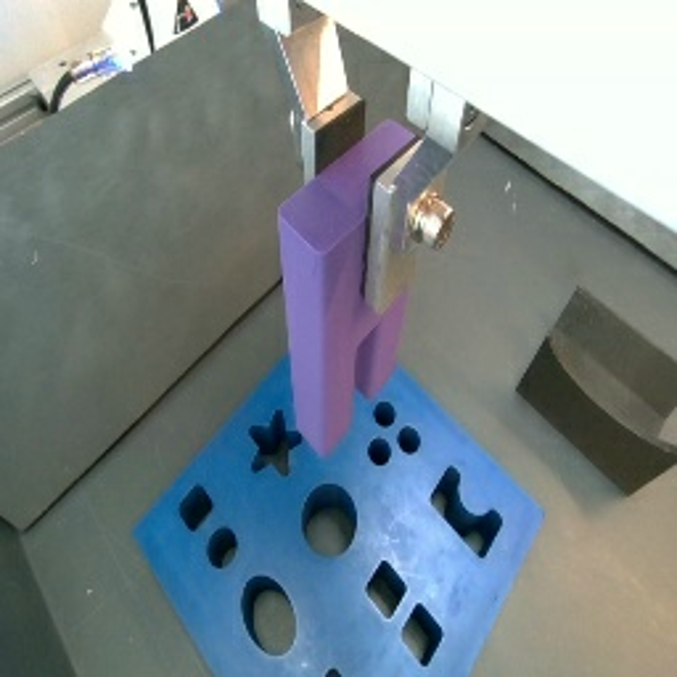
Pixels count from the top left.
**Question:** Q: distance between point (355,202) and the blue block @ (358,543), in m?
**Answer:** Just about 0.237 m.

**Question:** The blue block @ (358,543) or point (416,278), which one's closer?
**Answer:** Closer: the blue block @ (358,543)

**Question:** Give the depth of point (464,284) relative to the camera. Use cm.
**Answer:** It's about 48.3 cm away.

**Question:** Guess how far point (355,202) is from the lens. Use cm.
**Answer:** Roughly 13.2 cm from the viewpoint.

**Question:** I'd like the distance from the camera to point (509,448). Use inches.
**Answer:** It's 15.7 in away.

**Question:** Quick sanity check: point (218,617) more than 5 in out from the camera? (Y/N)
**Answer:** Y

